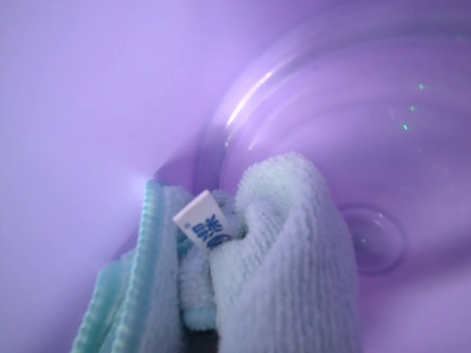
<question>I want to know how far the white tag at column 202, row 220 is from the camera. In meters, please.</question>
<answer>0.075 m</answer>
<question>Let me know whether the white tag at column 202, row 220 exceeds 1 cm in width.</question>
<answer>yes</answer>
